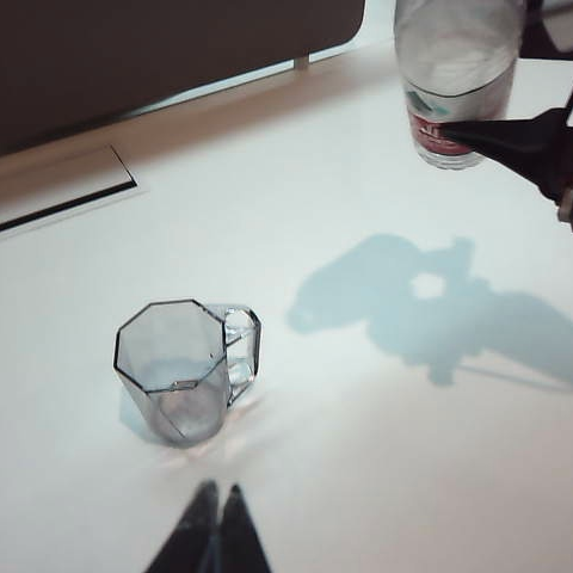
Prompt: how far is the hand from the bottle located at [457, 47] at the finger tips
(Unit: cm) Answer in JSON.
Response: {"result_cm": 27.4}

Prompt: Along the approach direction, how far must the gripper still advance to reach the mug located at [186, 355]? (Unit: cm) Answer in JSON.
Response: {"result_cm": 30.8}

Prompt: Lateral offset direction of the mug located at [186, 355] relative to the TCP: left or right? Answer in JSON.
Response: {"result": "left"}

